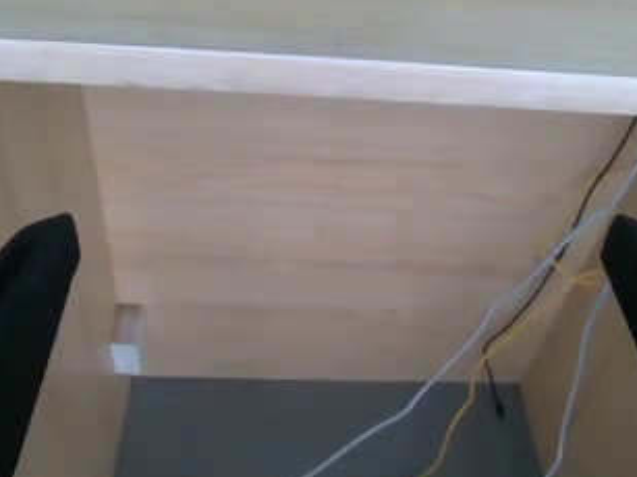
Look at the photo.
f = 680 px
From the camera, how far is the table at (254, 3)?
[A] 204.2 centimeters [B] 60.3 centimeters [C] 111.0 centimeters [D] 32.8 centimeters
[D]
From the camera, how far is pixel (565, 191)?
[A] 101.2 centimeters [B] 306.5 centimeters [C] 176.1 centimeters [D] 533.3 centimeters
[A]
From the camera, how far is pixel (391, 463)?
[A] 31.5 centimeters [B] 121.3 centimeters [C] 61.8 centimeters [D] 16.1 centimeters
[B]
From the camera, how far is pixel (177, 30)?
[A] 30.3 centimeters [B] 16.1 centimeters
[A]
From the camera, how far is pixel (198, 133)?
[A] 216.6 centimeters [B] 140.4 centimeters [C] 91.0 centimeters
[C]
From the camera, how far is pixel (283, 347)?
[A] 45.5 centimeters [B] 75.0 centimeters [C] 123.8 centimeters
[C]
